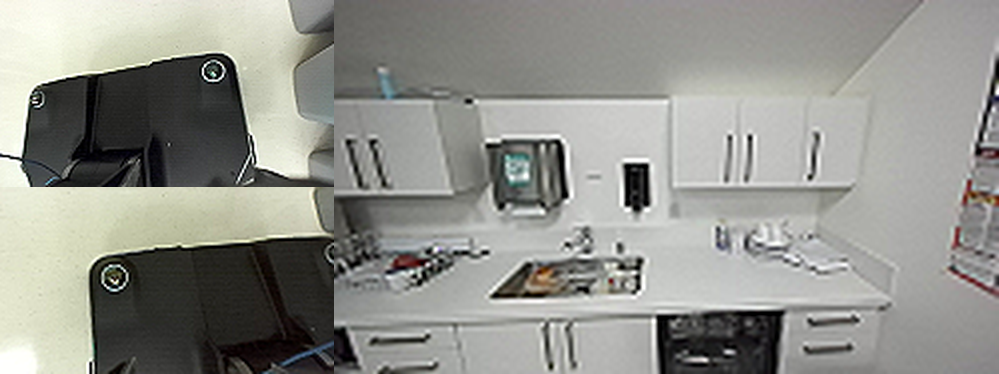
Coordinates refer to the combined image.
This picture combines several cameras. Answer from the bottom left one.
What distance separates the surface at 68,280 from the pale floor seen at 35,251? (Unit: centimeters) 14.0
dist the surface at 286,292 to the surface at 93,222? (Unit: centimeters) 60.9
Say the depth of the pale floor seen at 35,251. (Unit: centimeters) 68.6
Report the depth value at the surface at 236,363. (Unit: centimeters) 37.6
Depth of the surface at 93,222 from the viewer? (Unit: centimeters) 73.1
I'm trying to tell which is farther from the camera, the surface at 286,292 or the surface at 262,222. surface at 262,222
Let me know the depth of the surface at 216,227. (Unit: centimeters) 82.6
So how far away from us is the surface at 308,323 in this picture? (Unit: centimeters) 48.8
